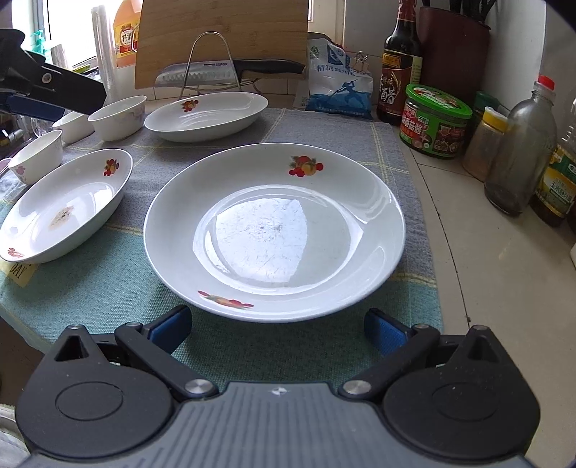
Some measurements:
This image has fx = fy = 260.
[request] Work out how far the spot at pixel (103, 131) is from the camera's viewpoint.
[reply] 326 mm
[request] From this vantage point, how far off is the spot at pixel (287, 123)?
[reply] 361 mm
[request] the camera and the spot at pixel (255, 280) less than 400 mm apart? Return a boolean.
[reply] true
[request] How far from the camera would you say the spot at pixel (134, 295) is?
[reply] 164 mm
[request] please estimate depth for the spot at pixel (203, 268)
[reply] 172 mm
[request] Guess how far the spot at pixel (311, 226) is from the lens.
[reply] 201 mm
[request] How far from the camera would you say the spot at pixel (364, 275) is?
[reply] 152 mm
